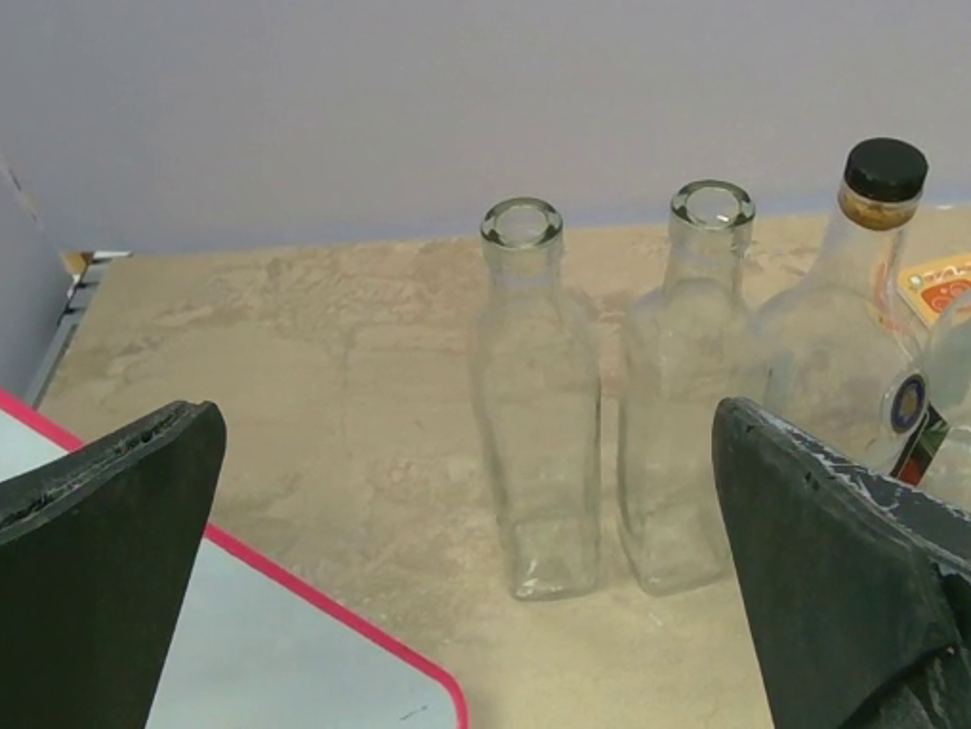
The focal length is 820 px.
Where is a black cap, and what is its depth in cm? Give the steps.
Location: (884, 174)
Opposite edges: (847, 160), (924, 179)
Span in the image = √((924 - 847)² + (179 - 160)²) = 79 px
Actual span ≈ 2.8 cm
Depth = focal length × actual span / span in the image = 820 × 2.8 / 79 = 29.1 cm
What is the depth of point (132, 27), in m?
0.56
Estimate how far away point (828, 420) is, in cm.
36.1
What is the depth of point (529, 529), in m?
0.40
